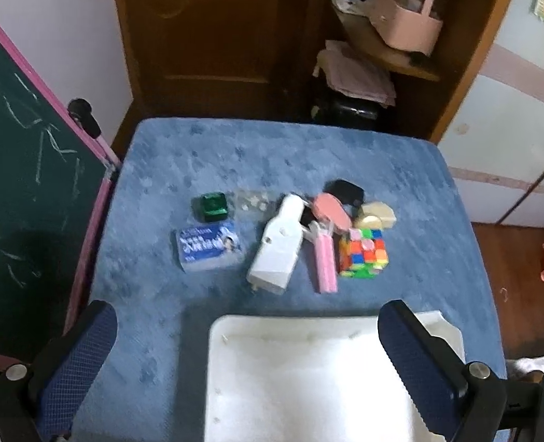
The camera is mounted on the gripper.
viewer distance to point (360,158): 0.595 m
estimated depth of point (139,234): 0.453 m
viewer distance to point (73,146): 0.551 m
